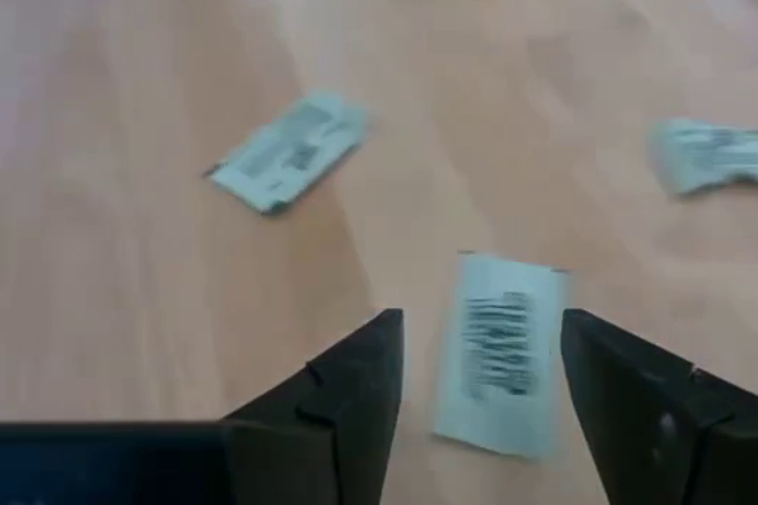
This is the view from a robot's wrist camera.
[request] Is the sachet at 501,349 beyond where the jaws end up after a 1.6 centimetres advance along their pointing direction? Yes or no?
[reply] yes
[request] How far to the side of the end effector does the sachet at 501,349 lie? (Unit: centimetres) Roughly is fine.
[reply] right 1 centimetre
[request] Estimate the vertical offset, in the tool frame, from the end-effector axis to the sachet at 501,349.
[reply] down 2.3 centimetres
